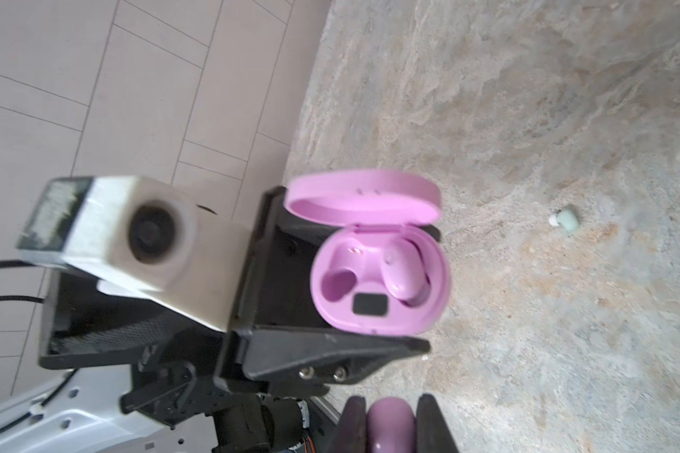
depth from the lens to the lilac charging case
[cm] About 10.7 centimeters from the camera.
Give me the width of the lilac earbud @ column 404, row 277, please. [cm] I'd say 1.5 centimeters.
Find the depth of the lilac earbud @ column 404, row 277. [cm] That's 12.4 centimeters.
